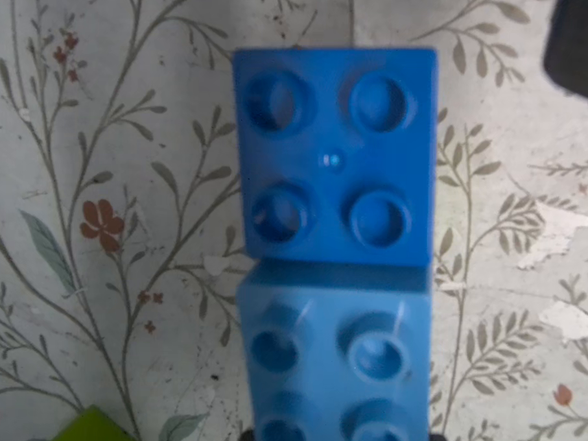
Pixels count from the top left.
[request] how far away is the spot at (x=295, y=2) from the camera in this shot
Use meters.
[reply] 0.121m, roughly.
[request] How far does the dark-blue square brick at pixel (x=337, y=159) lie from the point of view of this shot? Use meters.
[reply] Depth: 0.067m.
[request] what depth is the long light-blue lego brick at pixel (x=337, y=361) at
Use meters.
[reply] Somewhere near 0.072m.
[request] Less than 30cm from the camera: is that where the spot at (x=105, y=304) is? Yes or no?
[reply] yes
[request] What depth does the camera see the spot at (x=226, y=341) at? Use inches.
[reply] The camera is 6.0in from the spot at (x=226, y=341).
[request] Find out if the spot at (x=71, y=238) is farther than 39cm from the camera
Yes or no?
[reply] no
